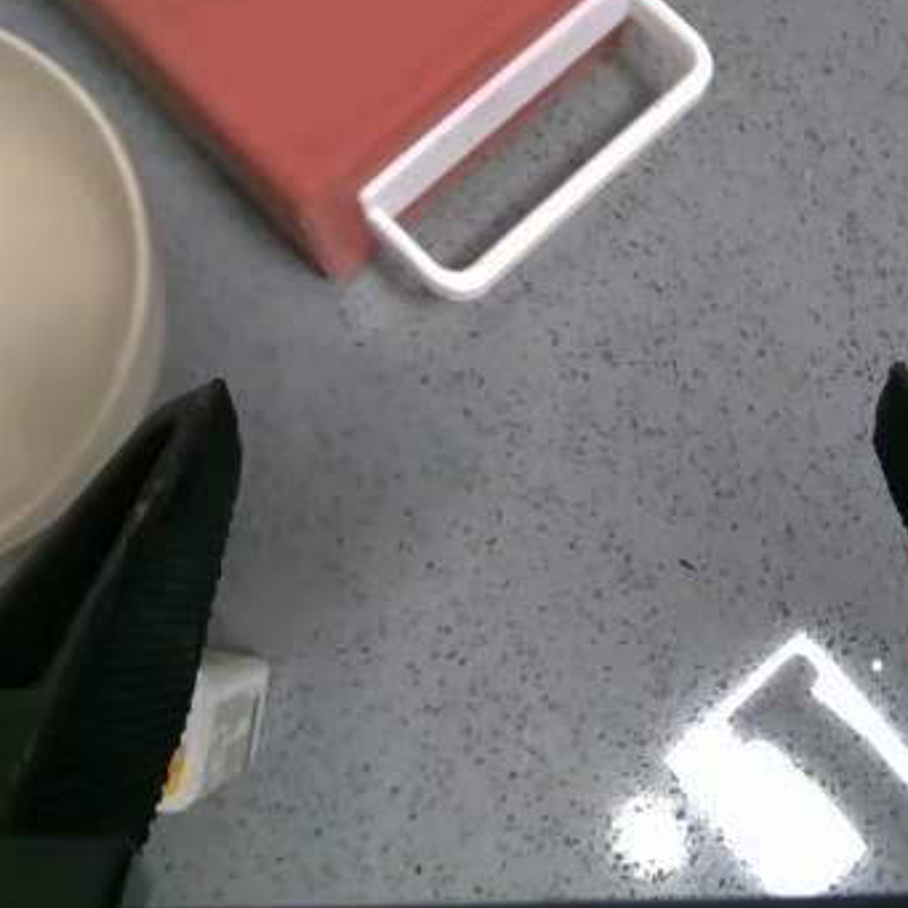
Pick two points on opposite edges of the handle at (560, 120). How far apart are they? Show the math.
True size ≈ 15.0 cm
Opposite edges: (402, 259), (679, 17)
Size in the image = √((679 - 402)² + (259 - 17)²) = 368 px
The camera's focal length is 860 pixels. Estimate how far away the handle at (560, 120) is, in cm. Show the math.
Distance from the camera = focal length · true size / size in the image = 860 · 15.0 / 368 = 35.1 cm
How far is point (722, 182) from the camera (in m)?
0.379
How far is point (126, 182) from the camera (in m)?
0.272
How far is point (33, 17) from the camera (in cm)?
39.0
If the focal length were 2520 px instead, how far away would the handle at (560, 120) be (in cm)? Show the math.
Distance from the camera = focal length · true size / size in the image = 2520 · 15.0 / 368 = 102.7 cm
